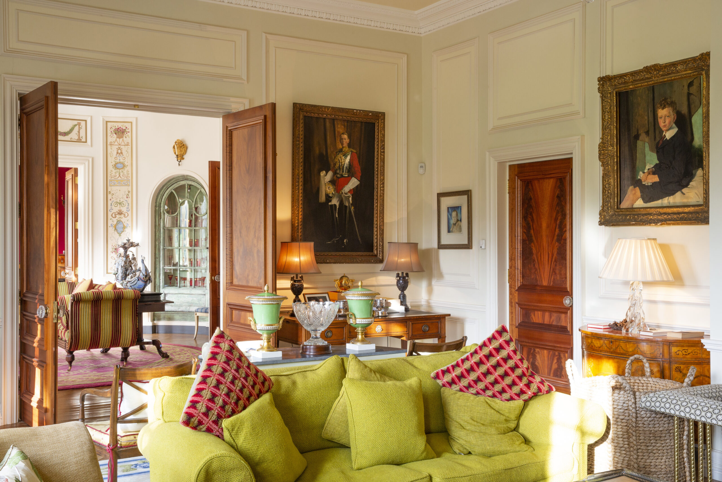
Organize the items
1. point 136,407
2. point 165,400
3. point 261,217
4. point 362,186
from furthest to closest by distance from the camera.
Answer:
1. point 362,186
2. point 261,217
3. point 136,407
4. point 165,400

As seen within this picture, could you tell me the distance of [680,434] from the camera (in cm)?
351

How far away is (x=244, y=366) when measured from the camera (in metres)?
2.78

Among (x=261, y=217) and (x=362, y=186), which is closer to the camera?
(x=261, y=217)

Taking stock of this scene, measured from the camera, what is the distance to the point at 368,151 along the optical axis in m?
6.31

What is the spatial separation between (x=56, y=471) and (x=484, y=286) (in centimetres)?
447

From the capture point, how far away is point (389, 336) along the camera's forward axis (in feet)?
19.2

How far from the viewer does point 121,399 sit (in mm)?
3193

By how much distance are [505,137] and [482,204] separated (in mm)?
641

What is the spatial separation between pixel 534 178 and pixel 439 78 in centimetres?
150

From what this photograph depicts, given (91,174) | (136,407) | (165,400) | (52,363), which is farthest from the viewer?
(91,174)

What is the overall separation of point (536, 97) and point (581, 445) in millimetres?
3370

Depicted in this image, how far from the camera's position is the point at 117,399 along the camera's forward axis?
289 cm

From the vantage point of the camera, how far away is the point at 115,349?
855 cm

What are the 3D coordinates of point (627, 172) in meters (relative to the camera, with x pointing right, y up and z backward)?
(2.00, 0.52, -4.82)

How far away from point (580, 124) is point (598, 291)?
1.34 meters

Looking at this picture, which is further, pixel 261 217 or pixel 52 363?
pixel 261 217

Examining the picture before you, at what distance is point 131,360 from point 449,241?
3.99m

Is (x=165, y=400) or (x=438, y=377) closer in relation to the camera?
(x=165, y=400)

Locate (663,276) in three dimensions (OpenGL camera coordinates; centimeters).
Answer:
(204, -24, -434)

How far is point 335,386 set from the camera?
10.1ft

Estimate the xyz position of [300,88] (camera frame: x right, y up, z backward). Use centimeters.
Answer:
(-56, 142, -603)

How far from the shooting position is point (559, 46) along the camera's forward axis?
533 cm
